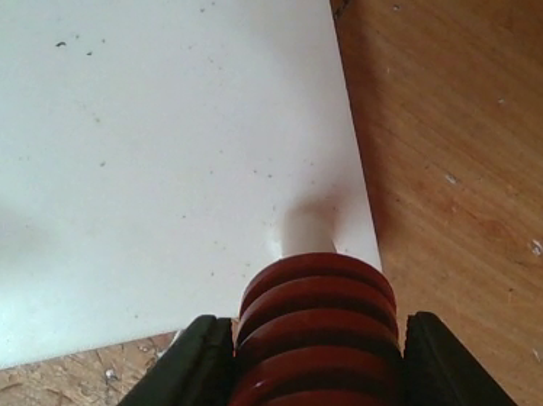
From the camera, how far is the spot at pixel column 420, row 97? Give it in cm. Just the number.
16.9
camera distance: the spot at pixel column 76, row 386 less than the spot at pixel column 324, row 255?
No
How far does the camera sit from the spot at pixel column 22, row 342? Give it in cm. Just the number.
17.0
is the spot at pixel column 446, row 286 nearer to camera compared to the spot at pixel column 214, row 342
No
